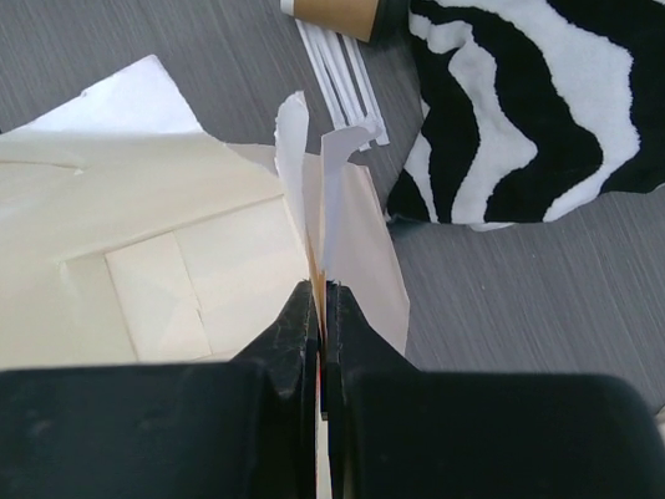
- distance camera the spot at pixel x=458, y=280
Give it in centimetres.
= 49.6
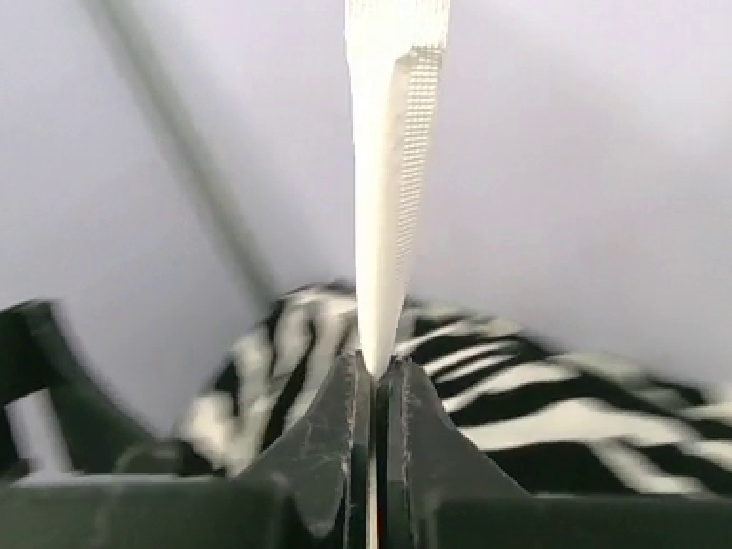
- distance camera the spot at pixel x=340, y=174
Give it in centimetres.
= 80.9
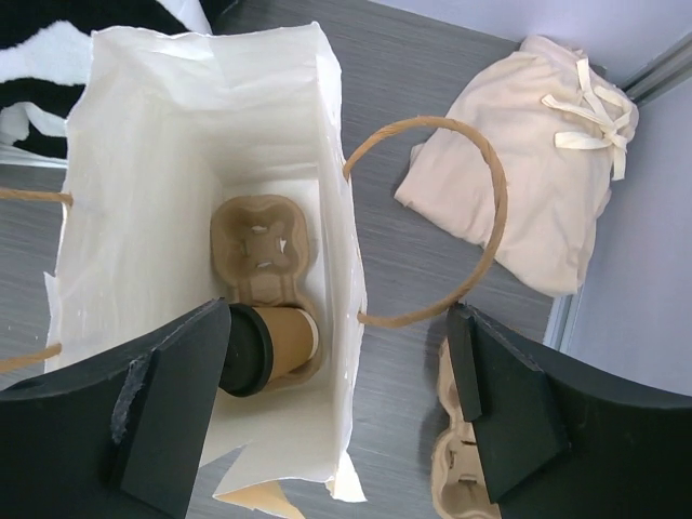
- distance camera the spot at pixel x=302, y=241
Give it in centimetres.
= 49.1
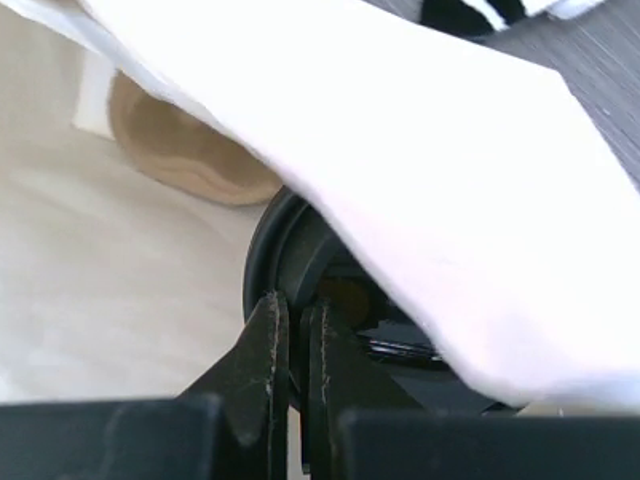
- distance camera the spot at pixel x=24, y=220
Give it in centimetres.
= 36.8
